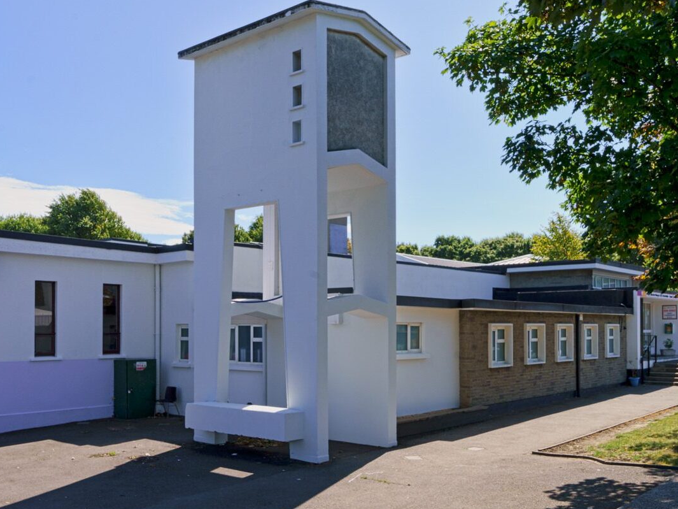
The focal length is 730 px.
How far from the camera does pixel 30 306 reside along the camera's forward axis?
1748 centimetres

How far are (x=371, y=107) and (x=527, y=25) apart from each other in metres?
3.34

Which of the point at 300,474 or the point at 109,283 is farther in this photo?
the point at 109,283

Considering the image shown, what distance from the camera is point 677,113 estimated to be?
1270 centimetres

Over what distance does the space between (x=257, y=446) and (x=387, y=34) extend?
8777mm

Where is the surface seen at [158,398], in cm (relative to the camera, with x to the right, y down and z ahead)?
(-485, 386, 1946)

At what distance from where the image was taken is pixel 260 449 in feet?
47.2

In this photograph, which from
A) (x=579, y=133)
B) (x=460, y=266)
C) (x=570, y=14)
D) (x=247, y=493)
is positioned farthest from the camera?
(x=460, y=266)

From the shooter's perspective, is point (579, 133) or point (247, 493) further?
point (579, 133)

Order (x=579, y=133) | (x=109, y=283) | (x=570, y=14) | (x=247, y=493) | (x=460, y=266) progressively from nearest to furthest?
(x=570, y=14)
(x=247, y=493)
(x=579, y=133)
(x=109, y=283)
(x=460, y=266)

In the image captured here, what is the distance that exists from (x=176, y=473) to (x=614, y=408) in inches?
537

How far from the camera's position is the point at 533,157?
45.4 feet

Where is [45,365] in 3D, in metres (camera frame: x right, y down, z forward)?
(-7.08, 2.68, 17.60)

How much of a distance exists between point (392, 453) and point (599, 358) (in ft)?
48.1

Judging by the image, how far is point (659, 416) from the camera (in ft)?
61.0

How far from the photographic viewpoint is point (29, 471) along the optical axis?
12361 millimetres

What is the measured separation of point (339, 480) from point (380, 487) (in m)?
0.87

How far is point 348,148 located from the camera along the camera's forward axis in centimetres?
1395

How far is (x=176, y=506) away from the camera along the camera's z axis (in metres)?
10.0

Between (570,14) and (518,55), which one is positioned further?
(518,55)

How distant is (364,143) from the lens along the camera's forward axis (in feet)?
47.3

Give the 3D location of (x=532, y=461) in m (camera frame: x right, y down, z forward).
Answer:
(3.42, 3.65, 12.63)

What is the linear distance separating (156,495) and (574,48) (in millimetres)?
9656
